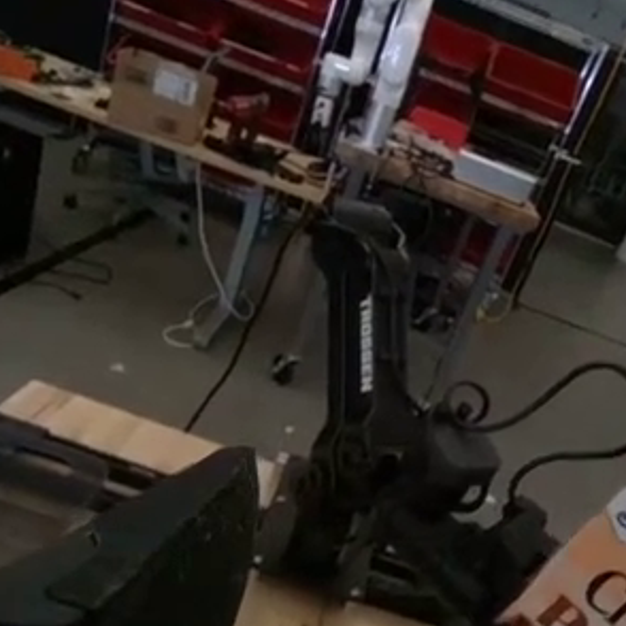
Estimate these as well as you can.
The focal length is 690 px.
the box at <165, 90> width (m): 0.37
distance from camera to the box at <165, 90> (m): 2.57
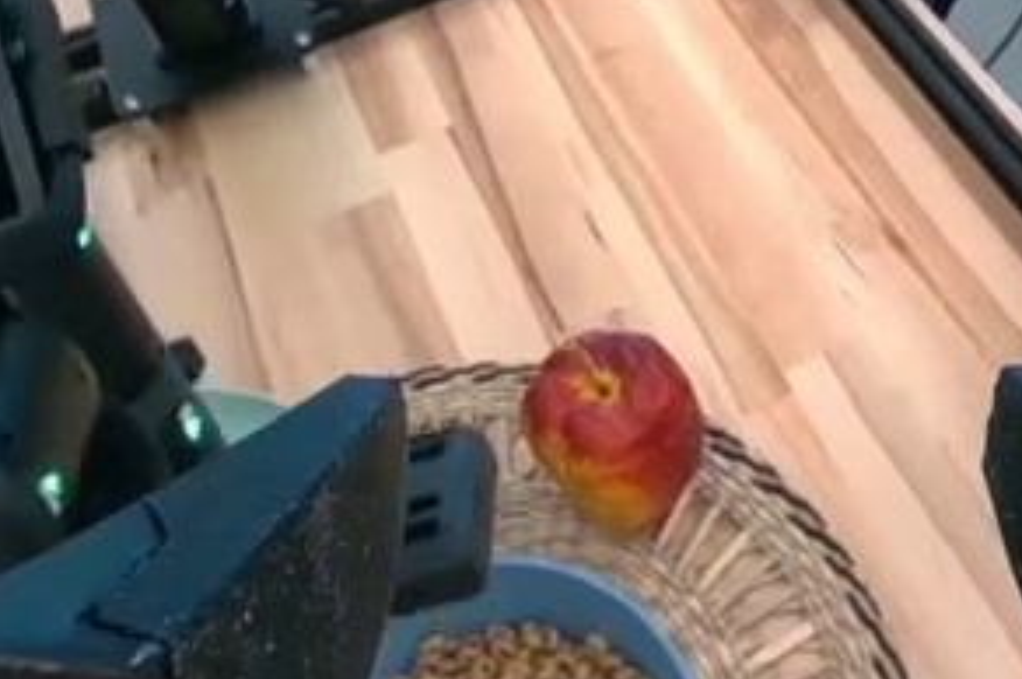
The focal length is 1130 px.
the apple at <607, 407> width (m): 0.08
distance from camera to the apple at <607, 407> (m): 0.45
